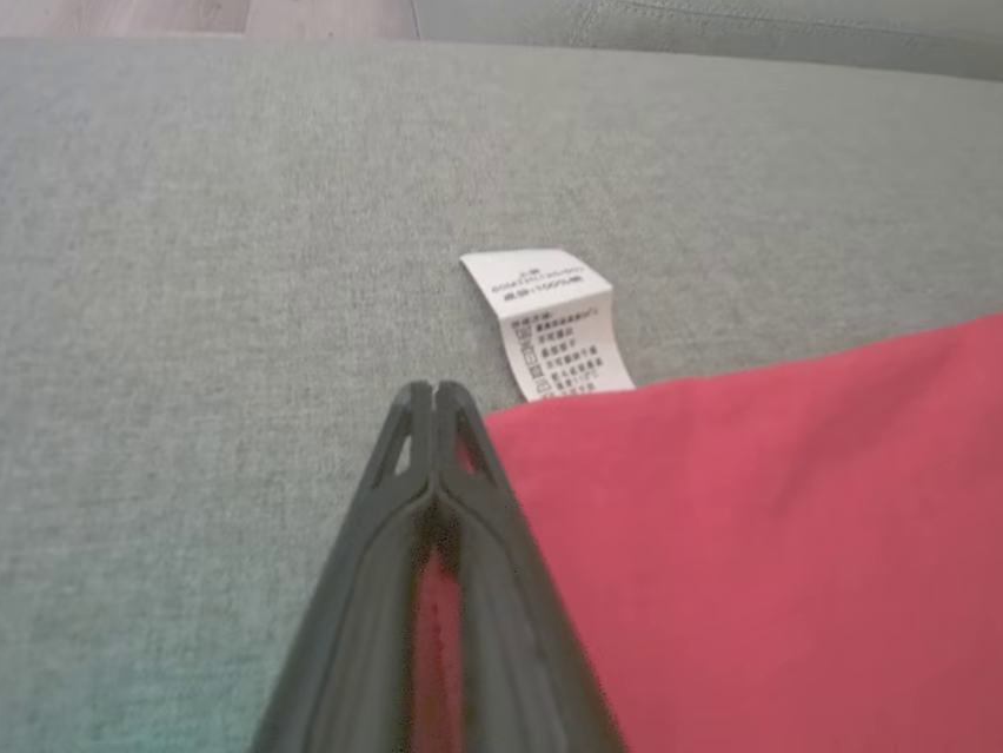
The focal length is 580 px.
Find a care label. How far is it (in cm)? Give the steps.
Position in the image: (553, 324)
Endpoints: (500, 331), (612, 307)
Span in pixels = sqrt((612 - 500)**2 + (331 - 307)**2) = 115 px
Actual span ~ 2.6 cm
Depth = focal length * actual span / span in pixels = 580 * 2.6 / 115 = 13.1 cm
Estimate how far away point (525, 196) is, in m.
0.166
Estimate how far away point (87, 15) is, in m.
0.921
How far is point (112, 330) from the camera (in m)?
0.127
